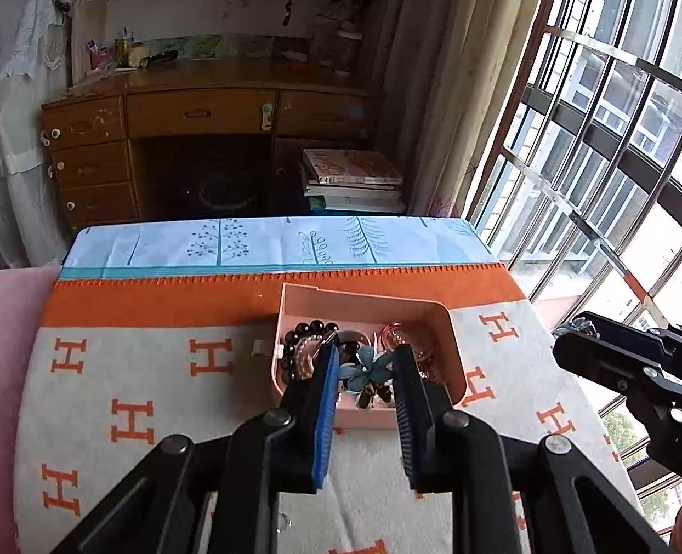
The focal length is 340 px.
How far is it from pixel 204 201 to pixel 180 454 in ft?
4.22

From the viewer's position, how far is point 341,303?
34.9 centimetres

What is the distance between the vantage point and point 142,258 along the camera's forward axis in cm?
38.7

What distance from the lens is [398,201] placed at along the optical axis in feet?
2.97

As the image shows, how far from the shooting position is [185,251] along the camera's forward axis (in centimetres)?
41.0

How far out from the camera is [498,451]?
65 millimetres

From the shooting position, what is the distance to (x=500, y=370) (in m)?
0.35

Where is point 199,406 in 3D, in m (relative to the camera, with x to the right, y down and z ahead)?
(-0.130, 0.118, 0.273)

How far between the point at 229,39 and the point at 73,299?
1306 mm

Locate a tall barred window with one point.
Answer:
(664,118)

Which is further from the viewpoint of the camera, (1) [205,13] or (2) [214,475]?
(1) [205,13]

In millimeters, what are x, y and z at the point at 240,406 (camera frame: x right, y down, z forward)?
(-92, 118, 282)

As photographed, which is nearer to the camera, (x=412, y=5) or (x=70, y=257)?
(x=70, y=257)

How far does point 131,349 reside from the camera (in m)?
0.30

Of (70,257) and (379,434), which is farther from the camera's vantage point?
(70,257)

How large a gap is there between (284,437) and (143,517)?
0.04 metres

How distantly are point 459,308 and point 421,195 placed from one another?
461 mm

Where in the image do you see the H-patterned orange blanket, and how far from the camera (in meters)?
[143, 392], 0.267 meters

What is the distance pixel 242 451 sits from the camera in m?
0.07
